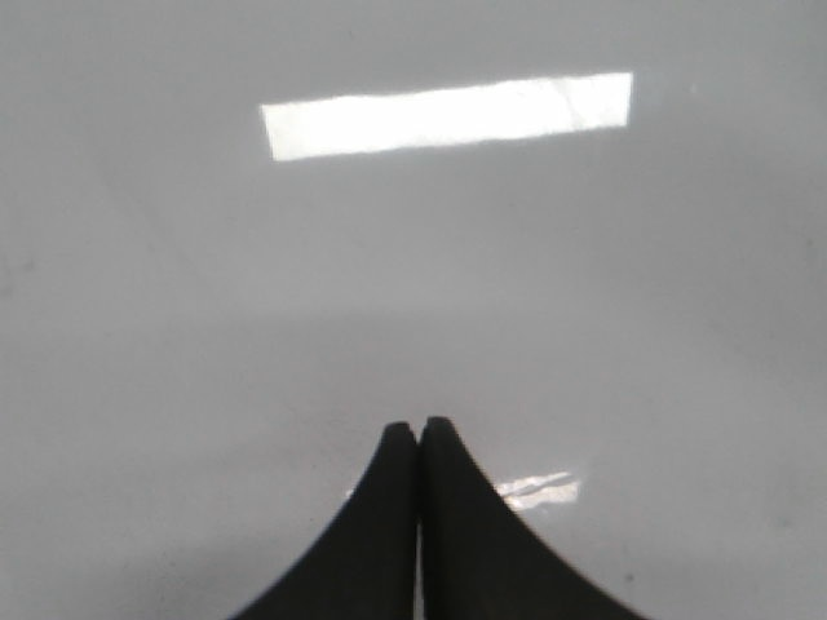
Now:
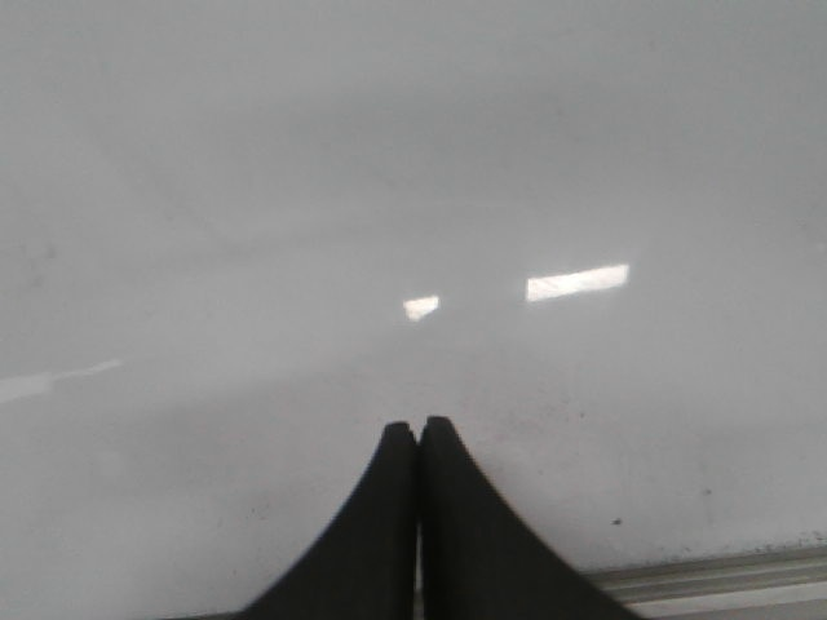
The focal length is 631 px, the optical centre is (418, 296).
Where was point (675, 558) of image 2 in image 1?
out of view
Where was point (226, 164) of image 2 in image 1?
[216, 219]
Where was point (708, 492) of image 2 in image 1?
[630, 591]
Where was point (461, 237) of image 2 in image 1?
[417, 309]
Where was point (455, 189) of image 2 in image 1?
[417, 267]
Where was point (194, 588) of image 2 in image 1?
out of view
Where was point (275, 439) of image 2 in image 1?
[202, 486]
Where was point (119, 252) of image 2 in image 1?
[95, 281]
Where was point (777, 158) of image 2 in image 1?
[694, 280]
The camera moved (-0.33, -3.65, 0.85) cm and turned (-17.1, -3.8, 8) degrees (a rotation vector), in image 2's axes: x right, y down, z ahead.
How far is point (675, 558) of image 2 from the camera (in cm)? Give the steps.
Match in image 1: out of view, so can't triangulate
Depth by eye ≈ 16.8 cm
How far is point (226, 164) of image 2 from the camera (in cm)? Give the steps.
Match in image 1: (216, 219)
Lens distortion: small
Corrected for the turn = (216, 219) rotated by (17.1, 3.8, -8) degrees = (225, 48)
Parallax in y = 48 - 164 = -116 px
Pixels from centre = 48 - 296 = -248 px
Depth = (focal length × move down - pixels from centre × move ahead) / parallax = (631 × (-3.65) - (-248) × 0.85) / (-116) = (-2303.15 - (-210.8)) / (-116) = -2092.35 / (-116) = 18.0 cm
